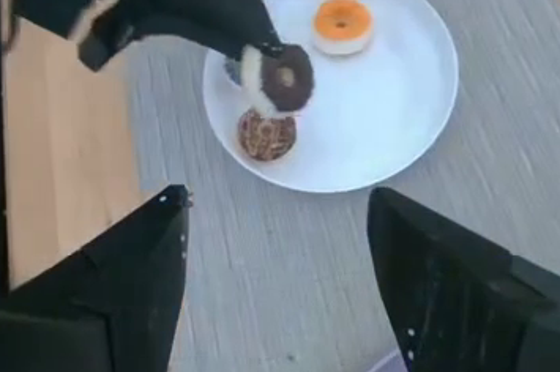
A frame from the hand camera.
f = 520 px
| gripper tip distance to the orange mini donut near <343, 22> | 13.2 in |
